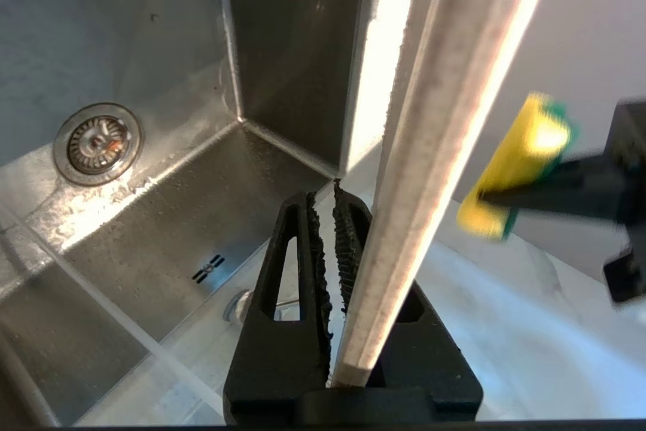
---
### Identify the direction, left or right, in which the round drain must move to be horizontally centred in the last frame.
Right

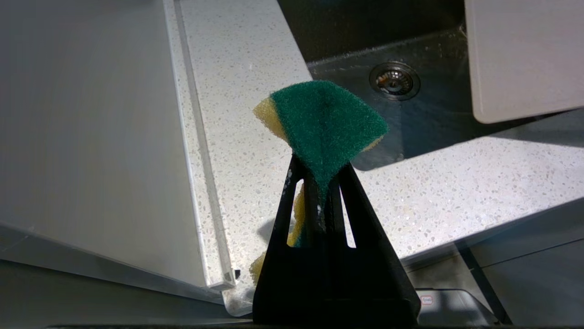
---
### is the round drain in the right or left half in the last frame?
Right

